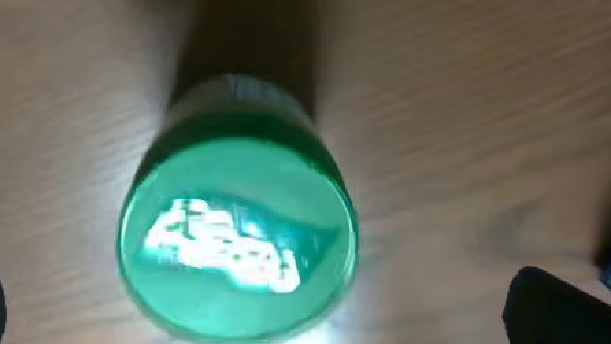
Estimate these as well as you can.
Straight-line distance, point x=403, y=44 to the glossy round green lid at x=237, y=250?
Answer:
Straight line: 0.118 meters.
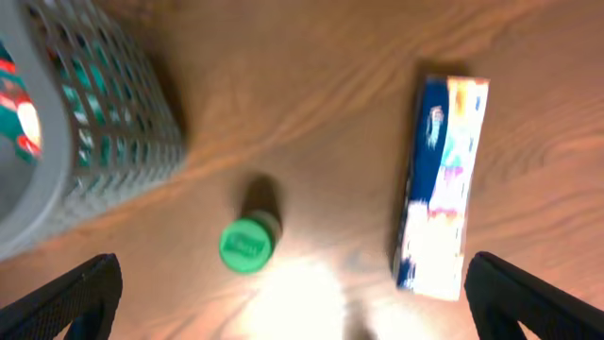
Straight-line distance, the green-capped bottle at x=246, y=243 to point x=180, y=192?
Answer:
Straight line: 0.161 meters.
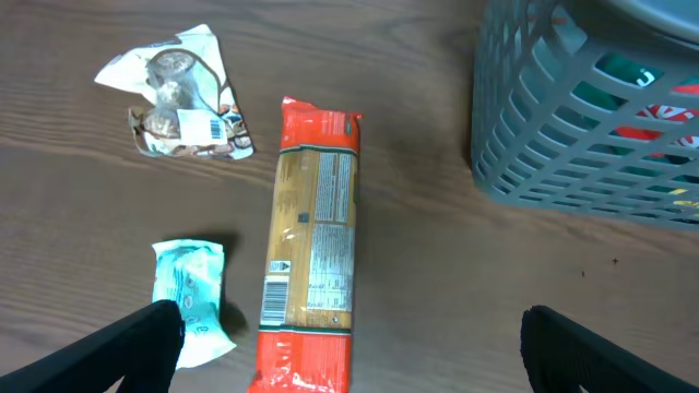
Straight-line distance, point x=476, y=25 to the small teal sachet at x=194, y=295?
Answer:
Straight line: 0.481 meters.
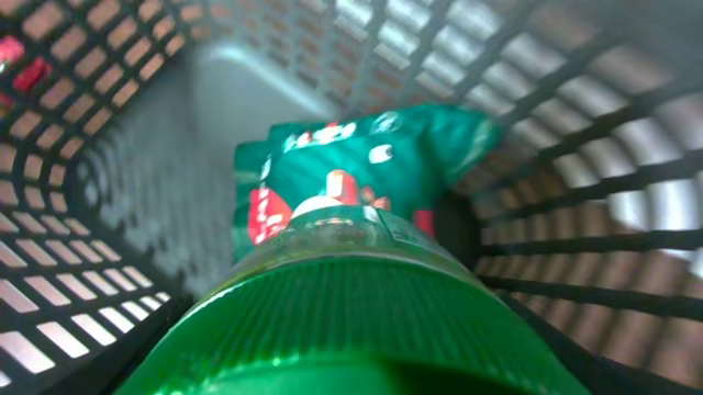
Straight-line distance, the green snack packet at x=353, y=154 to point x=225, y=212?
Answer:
Straight line: 0.162 meters.
